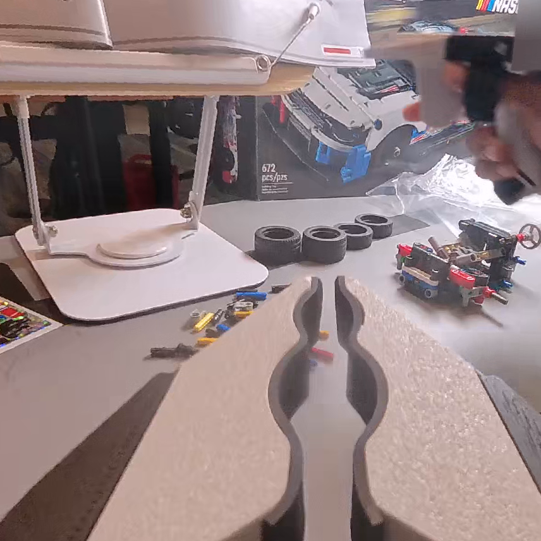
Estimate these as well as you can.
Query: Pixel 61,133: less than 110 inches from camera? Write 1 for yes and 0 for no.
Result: 1
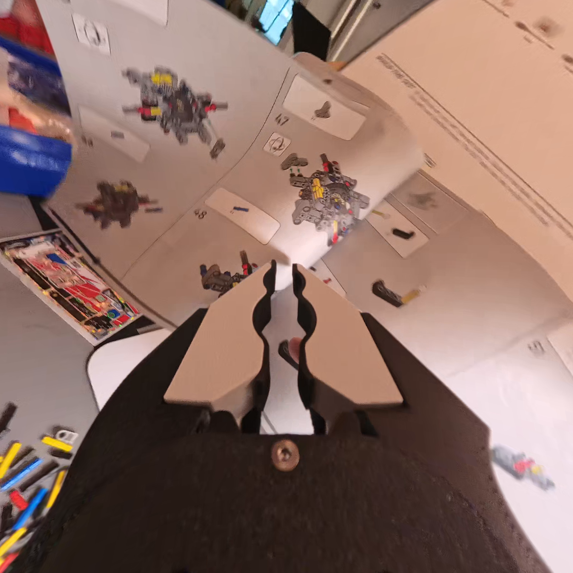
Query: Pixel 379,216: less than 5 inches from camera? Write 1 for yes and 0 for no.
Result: 0
